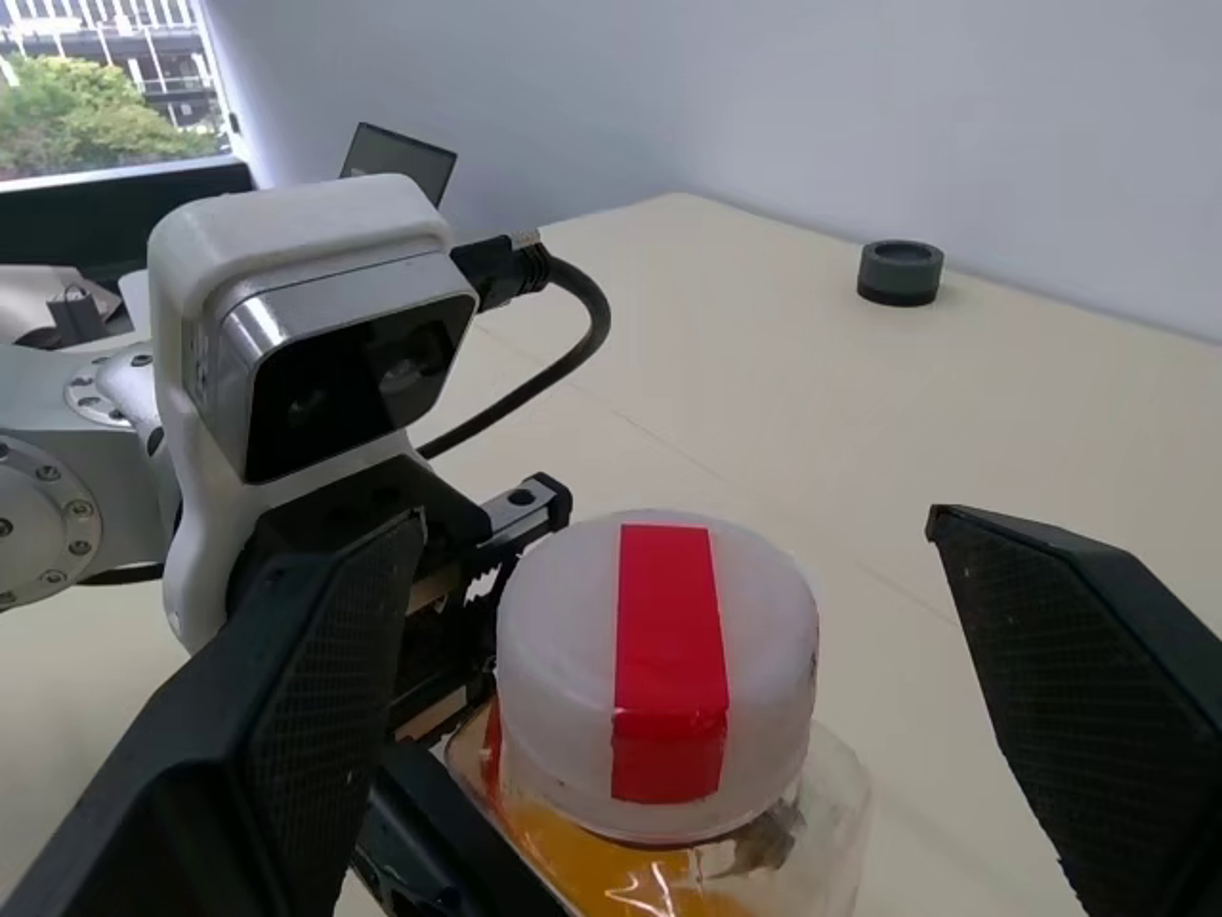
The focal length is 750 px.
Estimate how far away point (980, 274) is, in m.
0.609
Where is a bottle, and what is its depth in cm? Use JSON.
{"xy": [646, 755], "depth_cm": 8.1}
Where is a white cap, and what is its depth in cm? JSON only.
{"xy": [659, 635], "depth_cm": 8.6}
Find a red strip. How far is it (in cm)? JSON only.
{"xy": [673, 692], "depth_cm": 8.1}
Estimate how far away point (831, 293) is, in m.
0.607
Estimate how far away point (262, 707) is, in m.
0.060
